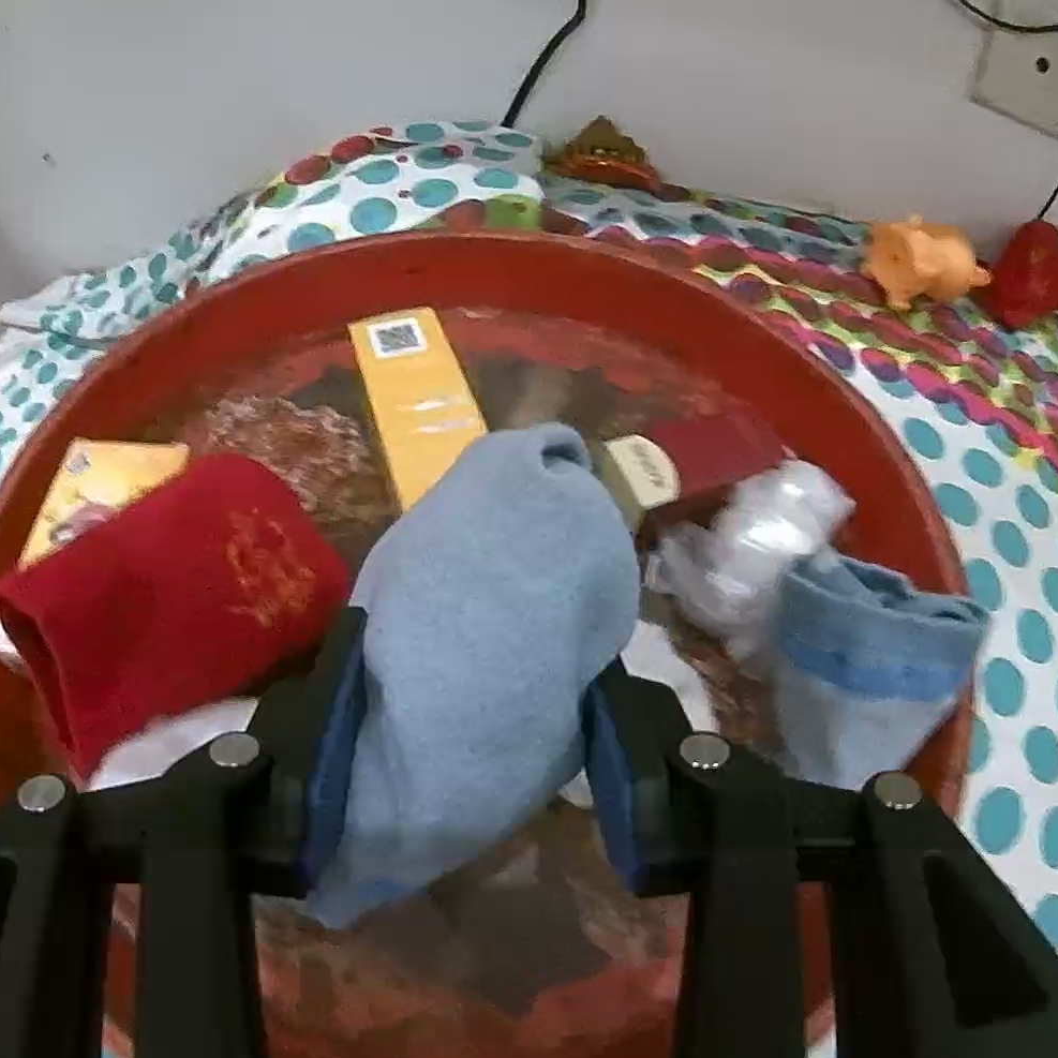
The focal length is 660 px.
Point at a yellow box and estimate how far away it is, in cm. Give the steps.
Position in the image: (427, 417)
Opposite edges: (372, 418), (470, 390)
Size in the image = √((470 - 372)² + (418 - 390)²) = 102 px
Actual size ≈ 3.0 cm
Depth = focal length × actual size / size in the image = 660 × 3.0 / 102 = 19.4 cm
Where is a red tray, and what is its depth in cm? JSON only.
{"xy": [671, 315], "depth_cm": 26.6}
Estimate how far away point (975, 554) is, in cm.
20.9
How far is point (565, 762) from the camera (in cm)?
9.4
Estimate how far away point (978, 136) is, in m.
0.288
